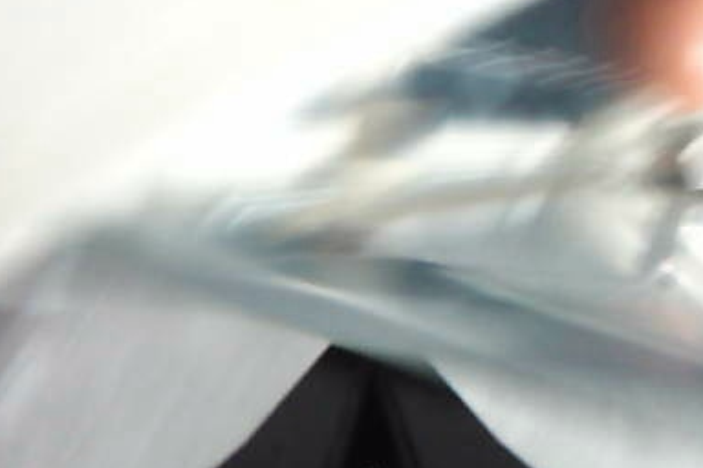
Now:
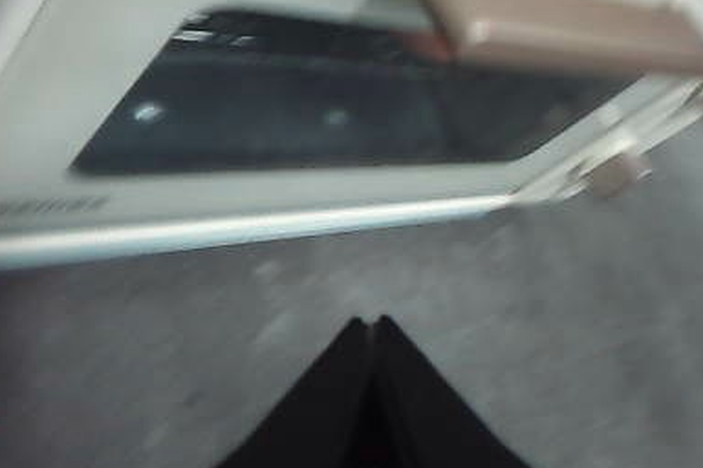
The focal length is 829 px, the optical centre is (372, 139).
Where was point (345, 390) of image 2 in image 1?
on the gripper
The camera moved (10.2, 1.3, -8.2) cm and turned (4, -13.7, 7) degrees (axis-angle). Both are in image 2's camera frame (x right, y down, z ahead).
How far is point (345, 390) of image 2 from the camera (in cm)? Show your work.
Match in image 1: it moves with the camera, so can't triangulate
Depth by eye: about 9.7 cm
